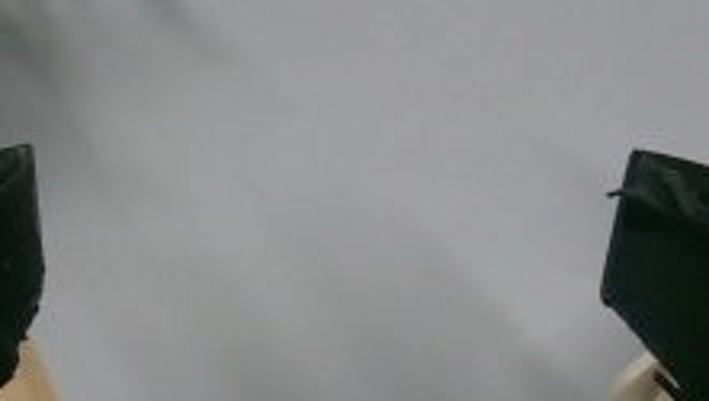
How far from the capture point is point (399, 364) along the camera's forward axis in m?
0.252

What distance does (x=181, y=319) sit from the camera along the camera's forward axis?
25.8 centimetres

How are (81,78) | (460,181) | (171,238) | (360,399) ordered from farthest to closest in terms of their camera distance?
(81,78), (460,181), (171,238), (360,399)

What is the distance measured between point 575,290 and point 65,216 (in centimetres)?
20.5

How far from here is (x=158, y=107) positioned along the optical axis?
32.6 centimetres

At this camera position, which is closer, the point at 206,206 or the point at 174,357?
the point at 174,357

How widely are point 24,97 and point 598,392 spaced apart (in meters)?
0.281

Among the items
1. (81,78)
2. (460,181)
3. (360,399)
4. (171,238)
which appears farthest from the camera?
(81,78)

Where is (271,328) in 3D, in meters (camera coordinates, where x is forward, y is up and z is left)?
(0.258, -0.047, 0.031)

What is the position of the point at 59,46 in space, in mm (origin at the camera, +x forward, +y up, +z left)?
(353, 83, 159)

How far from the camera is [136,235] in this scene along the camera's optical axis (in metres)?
0.280

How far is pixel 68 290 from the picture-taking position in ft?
0.859

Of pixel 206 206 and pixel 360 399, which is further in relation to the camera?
pixel 206 206

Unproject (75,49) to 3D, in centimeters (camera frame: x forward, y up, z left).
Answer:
(35.2, 8.0, 14.9)

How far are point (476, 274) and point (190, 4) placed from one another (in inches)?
8.60

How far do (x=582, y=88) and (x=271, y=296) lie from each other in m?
0.182

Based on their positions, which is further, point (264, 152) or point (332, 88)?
point (332, 88)

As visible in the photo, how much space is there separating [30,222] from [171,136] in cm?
23.9

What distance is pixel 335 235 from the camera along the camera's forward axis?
28.5cm

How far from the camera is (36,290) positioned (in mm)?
84

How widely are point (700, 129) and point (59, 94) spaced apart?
298 mm

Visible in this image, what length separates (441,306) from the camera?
26.7cm

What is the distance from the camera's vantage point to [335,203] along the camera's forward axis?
0.295 metres
